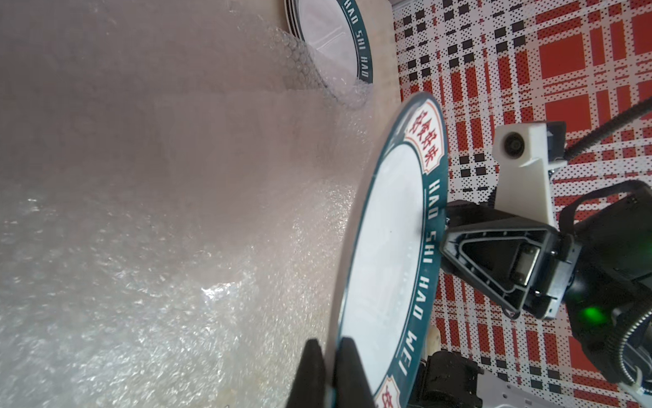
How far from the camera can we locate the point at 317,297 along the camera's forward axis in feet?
1.221

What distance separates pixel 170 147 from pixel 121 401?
0.557 ft

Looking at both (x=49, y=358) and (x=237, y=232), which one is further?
(x=237, y=232)

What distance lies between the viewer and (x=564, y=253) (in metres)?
0.211

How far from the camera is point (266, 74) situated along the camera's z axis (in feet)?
1.052

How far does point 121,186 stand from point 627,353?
429 millimetres

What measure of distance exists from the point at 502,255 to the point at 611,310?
125 millimetres

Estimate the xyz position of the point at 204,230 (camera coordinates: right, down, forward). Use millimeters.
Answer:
(-106, 21, 245)

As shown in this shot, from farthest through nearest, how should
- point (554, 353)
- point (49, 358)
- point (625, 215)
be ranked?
point (554, 353) → point (625, 215) → point (49, 358)

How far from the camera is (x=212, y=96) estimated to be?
0.261 m

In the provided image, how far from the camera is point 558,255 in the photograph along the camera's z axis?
0.699 feet

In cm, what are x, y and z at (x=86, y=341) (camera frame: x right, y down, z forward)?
(-14.8, 8.0, 17.6)

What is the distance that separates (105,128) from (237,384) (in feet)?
0.742

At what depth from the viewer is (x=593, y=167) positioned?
0.573m

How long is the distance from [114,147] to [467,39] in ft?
2.534

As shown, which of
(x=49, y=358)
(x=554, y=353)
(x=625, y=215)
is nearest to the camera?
(x=49, y=358)

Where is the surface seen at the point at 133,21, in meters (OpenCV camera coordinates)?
(-0.147, -0.130, 0.209)

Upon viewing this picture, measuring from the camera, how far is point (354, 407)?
67mm

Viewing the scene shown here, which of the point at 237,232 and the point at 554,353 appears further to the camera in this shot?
the point at 554,353

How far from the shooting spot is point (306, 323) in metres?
0.350

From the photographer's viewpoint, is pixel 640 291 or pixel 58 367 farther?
pixel 640 291

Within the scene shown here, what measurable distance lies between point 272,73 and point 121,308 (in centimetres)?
26.3

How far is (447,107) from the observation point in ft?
2.353
